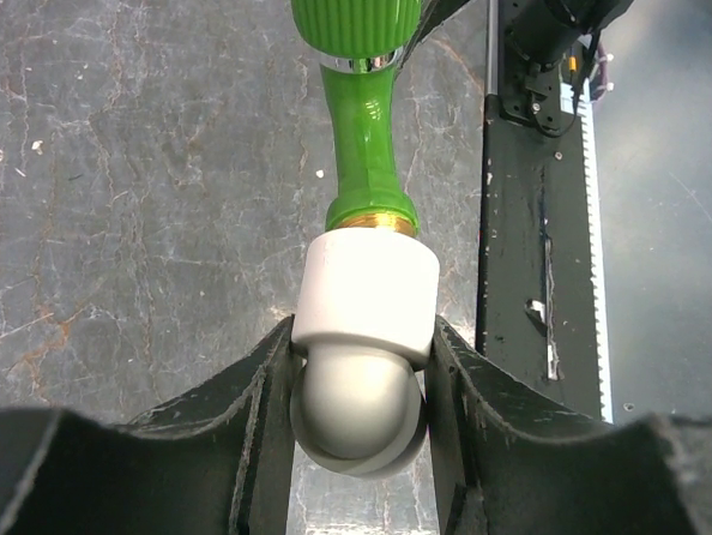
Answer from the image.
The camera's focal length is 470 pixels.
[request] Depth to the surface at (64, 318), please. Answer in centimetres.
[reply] Approximately 31 centimetres
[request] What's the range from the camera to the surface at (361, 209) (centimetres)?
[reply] Approximately 13 centimetres
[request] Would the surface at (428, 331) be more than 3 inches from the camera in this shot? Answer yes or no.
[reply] Yes
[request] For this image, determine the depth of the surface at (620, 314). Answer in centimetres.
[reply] Approximately 43 centimetres
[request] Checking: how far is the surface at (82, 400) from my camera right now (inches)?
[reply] Approximately 12 inches
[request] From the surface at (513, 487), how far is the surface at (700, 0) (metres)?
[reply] Approximately 0.86 metres
